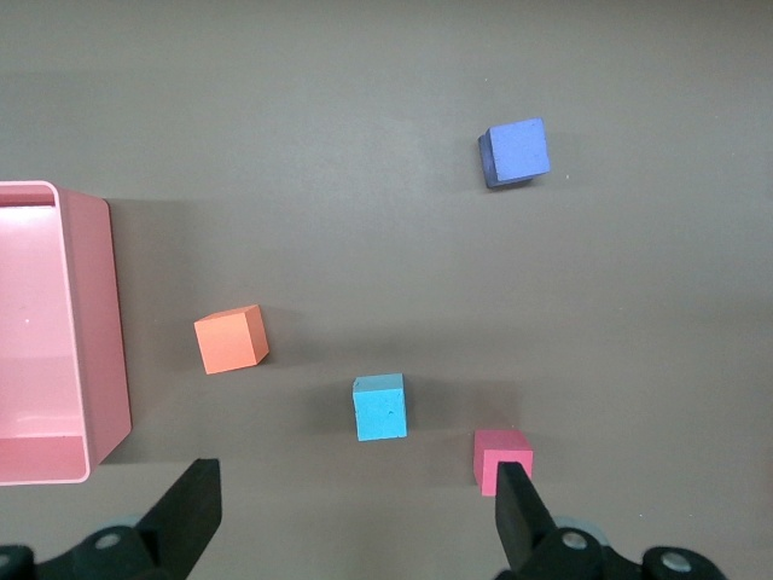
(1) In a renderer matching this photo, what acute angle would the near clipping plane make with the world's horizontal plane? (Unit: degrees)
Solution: ~7°
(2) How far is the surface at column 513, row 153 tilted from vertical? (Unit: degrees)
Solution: ~87°
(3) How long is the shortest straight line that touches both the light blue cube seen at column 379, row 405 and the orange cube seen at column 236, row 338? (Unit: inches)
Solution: ~4.3 inches
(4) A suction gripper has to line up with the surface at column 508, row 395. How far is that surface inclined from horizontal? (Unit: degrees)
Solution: ~0°
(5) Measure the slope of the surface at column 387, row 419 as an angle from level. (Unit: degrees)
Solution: ~1°
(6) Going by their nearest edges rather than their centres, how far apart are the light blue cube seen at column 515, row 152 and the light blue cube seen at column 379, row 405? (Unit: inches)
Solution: ~9.6 inches
